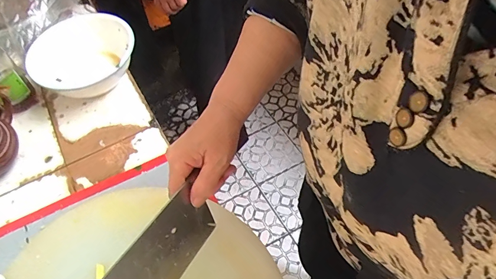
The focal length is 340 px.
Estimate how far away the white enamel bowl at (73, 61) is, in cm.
70.5
